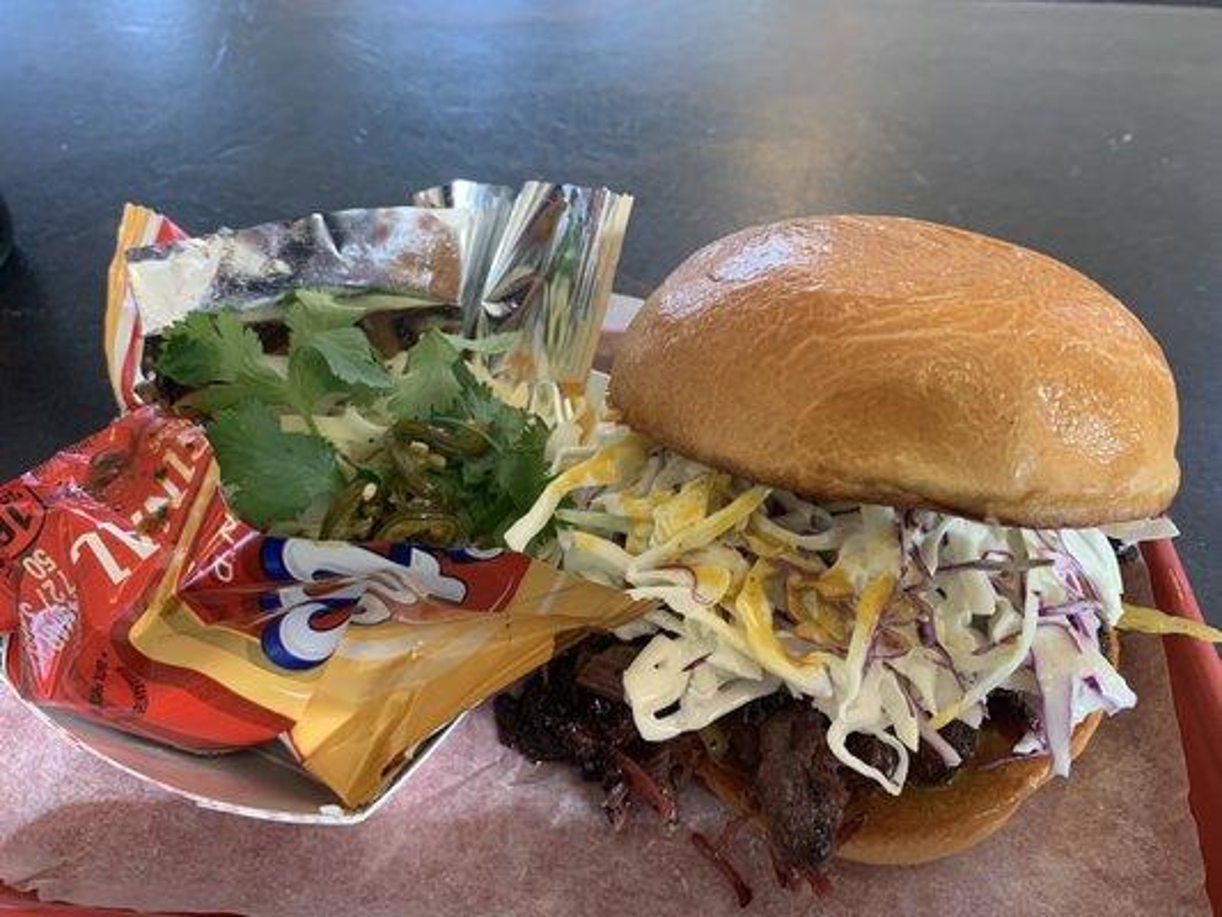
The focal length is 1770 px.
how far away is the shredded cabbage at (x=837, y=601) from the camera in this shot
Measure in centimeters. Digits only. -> 33.3
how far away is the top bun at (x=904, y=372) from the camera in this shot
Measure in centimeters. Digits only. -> 31.2
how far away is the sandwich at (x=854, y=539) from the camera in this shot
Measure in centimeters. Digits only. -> 33.7
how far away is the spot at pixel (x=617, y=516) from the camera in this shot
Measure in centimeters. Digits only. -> 35.0
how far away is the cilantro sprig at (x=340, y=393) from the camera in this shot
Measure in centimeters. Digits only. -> 37.0
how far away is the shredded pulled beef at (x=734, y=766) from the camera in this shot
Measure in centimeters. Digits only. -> 34.1
